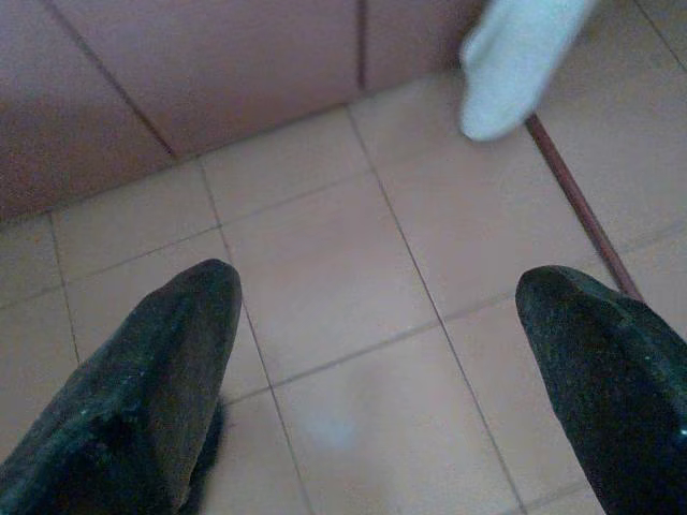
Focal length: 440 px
What's the depth to the spot at column 189, row 219?
(a) 142.6 centimetres
(b) 24.0 centimetres
(c) 78.8 centimetres
(d) 43.5 centimetres
c
Depth comparison between the spot at column 176, row 49 and the spot at column 223, row 413: which is farther?
(a) the spot at column 223, row 413
(b) the spot at column 176, row 49
a
How far back is the spot at column 353, row 190 relative to the spot at column 440, row 390, as seen by the camera?
(a) 5.7 centimetres
(b) 10.2 centimetres
b
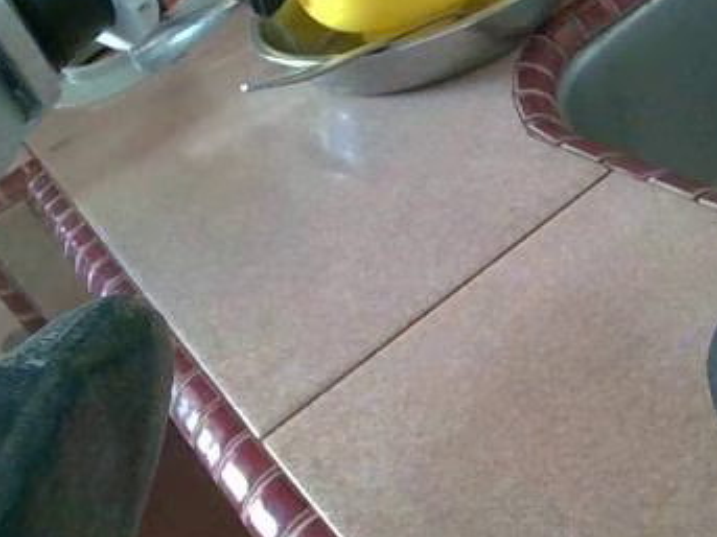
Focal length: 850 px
What's the depth to the shallow metal dish at column 456, row 51?
(a) 65.7 centimetres
(b) 34.2 centimetres
(c) 126.4 centimetres
(d) 17.8 centimetres
b
Depth comparison between the spot at column 143, row 318 and the spot at column 212, row 314: which is farther?
(a) the spot at column 212, row 314
(b) the spot at column 143, row 318
a
How far back is the spot at column 417, row 381 relative to the spot at column 107, row 496, as seen by the camera?
(a) 57.2 centimetres
(b) 108.6 centimetres
(c) 30.1 centimetres
(d) 15.8 centimetres
d
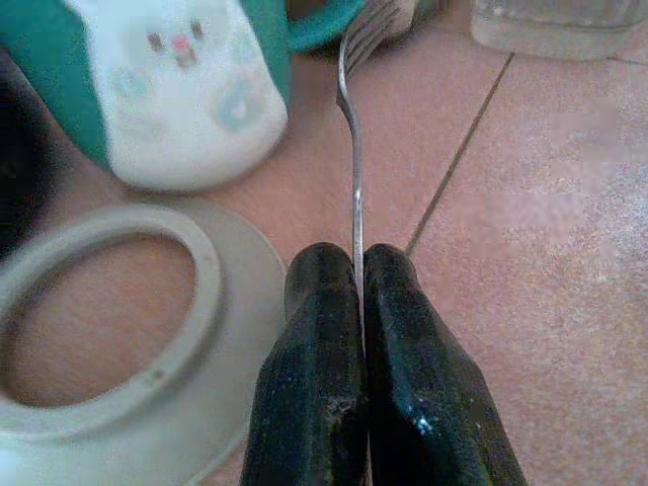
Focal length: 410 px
What's the depth to the teal mug at column 173, row 91?
(a) 4.7 centimetres
(b) 9.9 centimetres
(c) 6.8 centimetres
(d) 3.2 centimetres
b
Depth comparison between the spot at column 483, row 407 and the spot at column 64, row 79: which is farther?
(a) the spot at column 483, row 407
(b) the spot at column 64, row 79
b
How far back is the spot at column 312, row 131 relative to the spot at column 335, row 314, as seen by the camera?
(a) 1.1 centimetres
(b) 8.9 centimetres
(c) 2.2 centimetres
(d) 4.4 centimetres
b
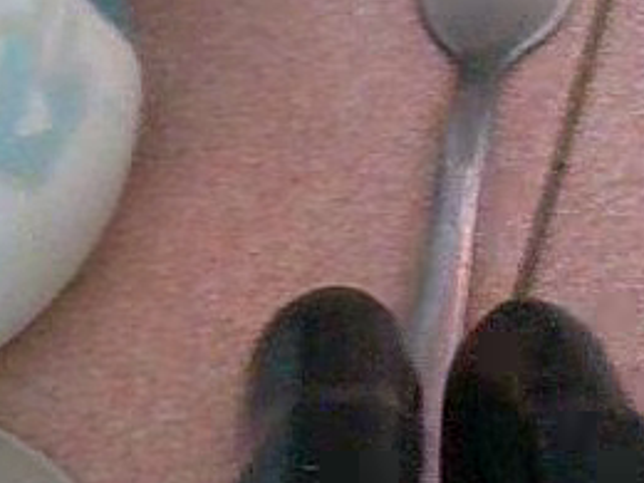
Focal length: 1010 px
What's the depth to the spot at column 580, row 392?
(a) 8.8 centimetres
(b) 4.0 centimetres
a
